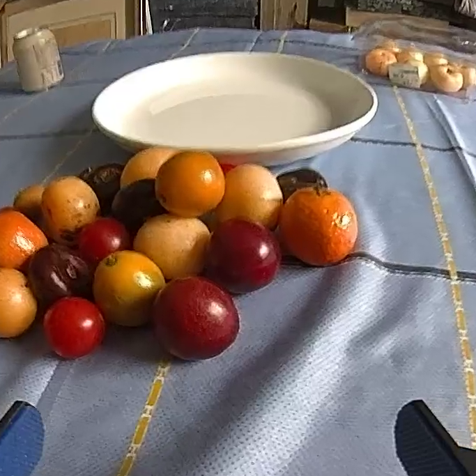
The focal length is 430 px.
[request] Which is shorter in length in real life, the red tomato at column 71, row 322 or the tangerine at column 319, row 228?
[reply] the red tomato
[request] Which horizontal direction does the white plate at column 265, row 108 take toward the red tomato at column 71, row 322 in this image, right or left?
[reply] left
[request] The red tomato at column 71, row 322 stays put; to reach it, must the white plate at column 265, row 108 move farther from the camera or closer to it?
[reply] closer
